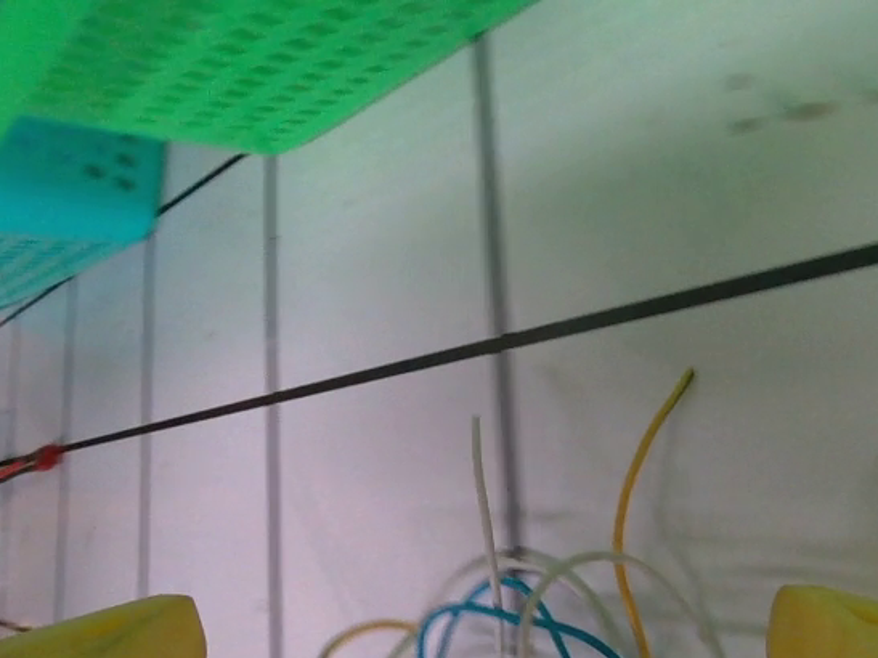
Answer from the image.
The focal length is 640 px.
(1) Would you be wrong to say the teal basket at x=63, y=196 is in neither the centre nor the right of the picture?
Solution: No.
(2) If you kept only the pixel columns with index below width / 2, would the part of the teal basket at x=63, y=196 still be visible?
Solution: Yes.
(3) To centre the green basket at x=256, y=76, which direction would be counterproductive to pan, right or left?
Solution: Right.
